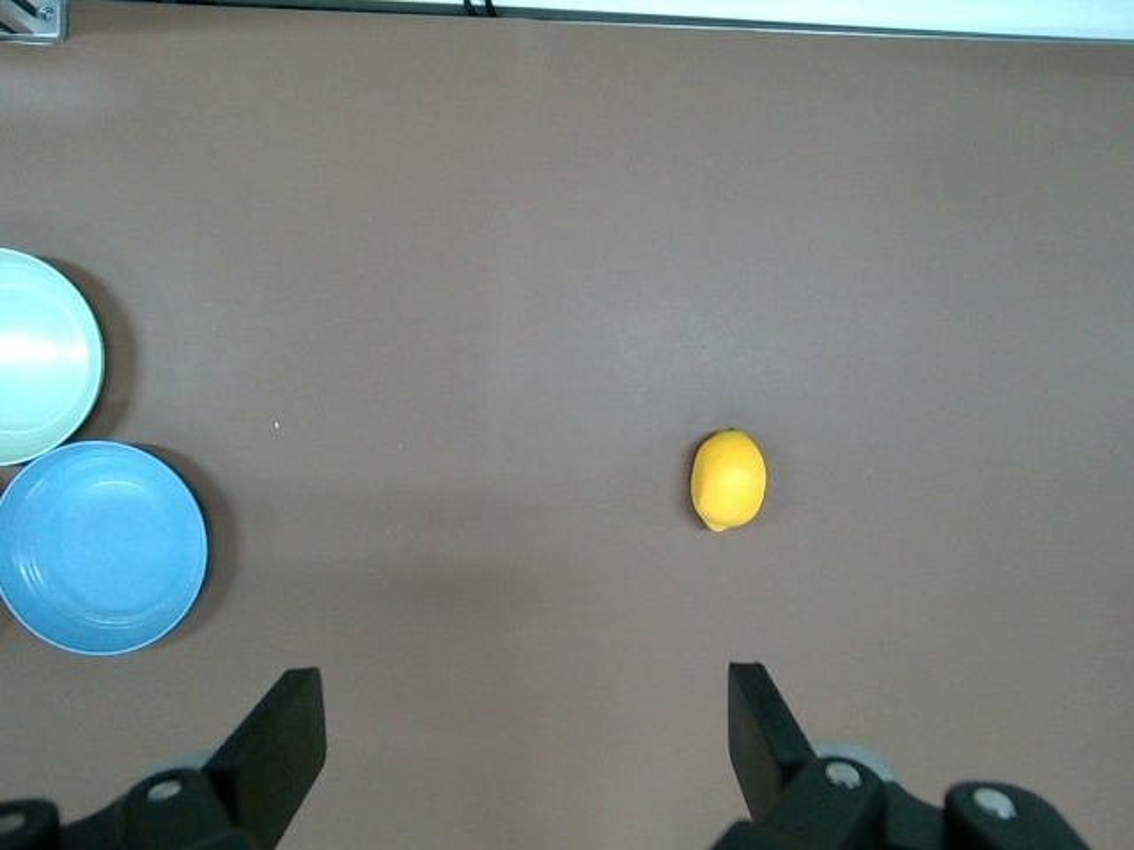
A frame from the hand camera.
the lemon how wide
~6.4 cm
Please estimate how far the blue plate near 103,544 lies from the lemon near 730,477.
~58.4 cm
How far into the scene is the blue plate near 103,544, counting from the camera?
~64.1 cm
